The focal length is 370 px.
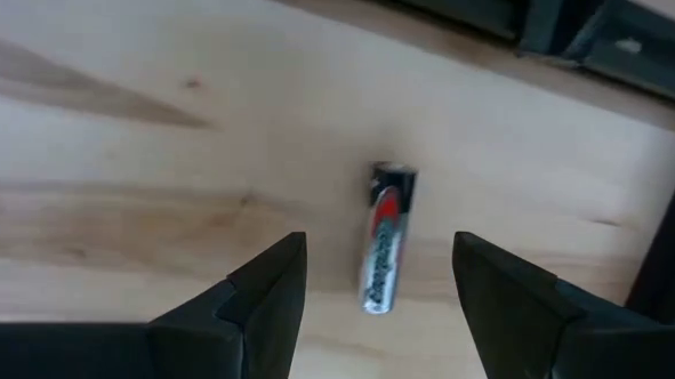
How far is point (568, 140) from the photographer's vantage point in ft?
0.461

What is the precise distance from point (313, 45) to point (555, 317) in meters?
0.091

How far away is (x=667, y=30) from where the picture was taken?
0.115 metres

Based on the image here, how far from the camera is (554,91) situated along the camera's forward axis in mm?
134

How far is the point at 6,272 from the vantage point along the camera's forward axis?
106 mm

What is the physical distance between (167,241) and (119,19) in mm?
63

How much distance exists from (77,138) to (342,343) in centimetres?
10.9

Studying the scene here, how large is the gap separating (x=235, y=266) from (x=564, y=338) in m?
0.094

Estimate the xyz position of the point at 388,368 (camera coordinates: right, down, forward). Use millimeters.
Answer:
(21, 71, 148)

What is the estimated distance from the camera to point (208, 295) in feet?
0.227

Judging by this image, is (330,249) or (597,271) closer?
(330,249)

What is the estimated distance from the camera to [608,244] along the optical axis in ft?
0.522

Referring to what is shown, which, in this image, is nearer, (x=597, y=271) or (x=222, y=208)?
(x=222, y=208)

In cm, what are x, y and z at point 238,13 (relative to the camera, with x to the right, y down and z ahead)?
(-2.8, -4.9, 10.2)

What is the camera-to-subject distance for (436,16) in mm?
117

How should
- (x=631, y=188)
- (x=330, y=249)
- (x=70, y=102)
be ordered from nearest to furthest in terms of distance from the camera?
(x=70, y=102) → (x=330, y=249) → (x=631, y=188)

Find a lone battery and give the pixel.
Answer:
(384, 238)

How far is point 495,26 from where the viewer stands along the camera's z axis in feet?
0.345
